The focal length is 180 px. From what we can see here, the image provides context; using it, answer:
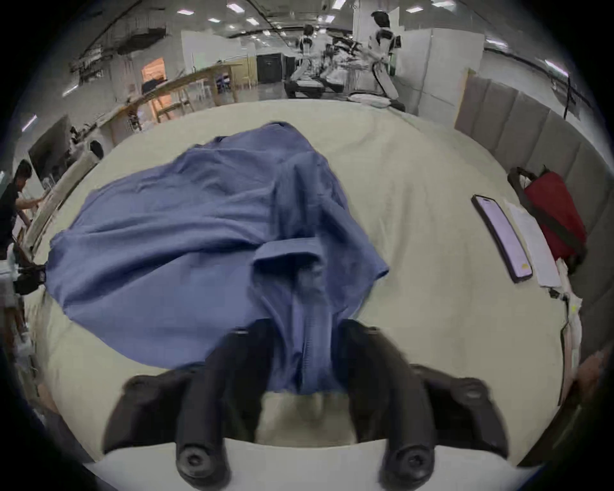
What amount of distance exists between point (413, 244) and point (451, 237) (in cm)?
6.1

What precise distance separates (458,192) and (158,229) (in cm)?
40.0

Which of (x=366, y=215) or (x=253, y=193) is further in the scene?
(x=366, y=215)

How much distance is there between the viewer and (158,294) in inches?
3.90

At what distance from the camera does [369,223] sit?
0.173 m

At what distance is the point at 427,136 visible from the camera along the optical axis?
1.275 feet

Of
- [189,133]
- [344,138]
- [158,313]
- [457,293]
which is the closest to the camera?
[158,313]

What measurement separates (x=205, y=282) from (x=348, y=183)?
18.8 cm

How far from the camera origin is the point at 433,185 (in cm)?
22.4

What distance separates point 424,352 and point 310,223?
0.130 metres

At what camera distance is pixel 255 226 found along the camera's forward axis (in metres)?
0.130

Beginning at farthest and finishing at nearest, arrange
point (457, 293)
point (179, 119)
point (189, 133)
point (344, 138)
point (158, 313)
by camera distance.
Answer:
point (179, 119) > point (189, 133) > point (344, 138) > point (457, 293) > point (158, 313)

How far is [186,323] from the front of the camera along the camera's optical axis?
93 millimetres

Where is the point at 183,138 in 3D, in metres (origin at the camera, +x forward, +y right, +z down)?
(0.369, -0.346, -0.299)

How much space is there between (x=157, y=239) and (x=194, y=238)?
44 millimetres

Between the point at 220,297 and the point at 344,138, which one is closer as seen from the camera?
the point at 220,297

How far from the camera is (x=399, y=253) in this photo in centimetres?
15.2

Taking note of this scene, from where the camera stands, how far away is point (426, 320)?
0.115 metres

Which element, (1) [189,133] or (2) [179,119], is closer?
(1) [189,133]

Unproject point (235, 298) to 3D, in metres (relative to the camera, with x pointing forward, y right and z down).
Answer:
(0.104, -0.045, 0.033)

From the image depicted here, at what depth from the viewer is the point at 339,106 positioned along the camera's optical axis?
1.732 feet

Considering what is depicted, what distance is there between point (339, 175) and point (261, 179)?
0.109m

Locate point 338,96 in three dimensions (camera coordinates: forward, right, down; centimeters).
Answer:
(294.4, 66.2, -315.7)
